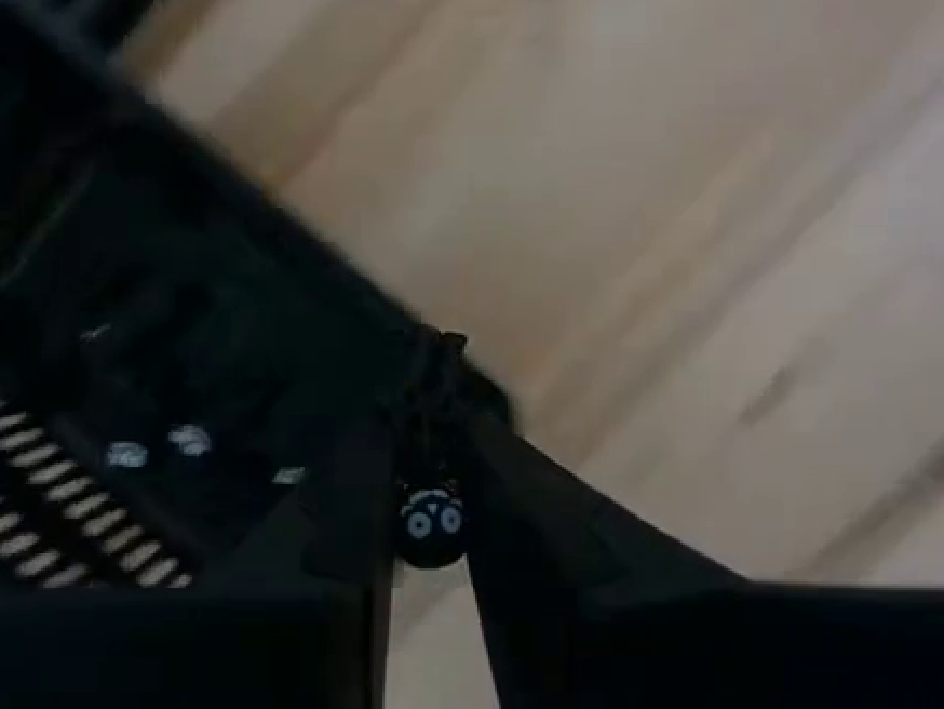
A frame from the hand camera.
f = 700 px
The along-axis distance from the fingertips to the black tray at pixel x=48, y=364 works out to 3.7 in.
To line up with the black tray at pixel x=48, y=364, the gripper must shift left.
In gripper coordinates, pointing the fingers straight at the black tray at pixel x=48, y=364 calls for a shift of 4.2 in to the left and 1.0 in down.
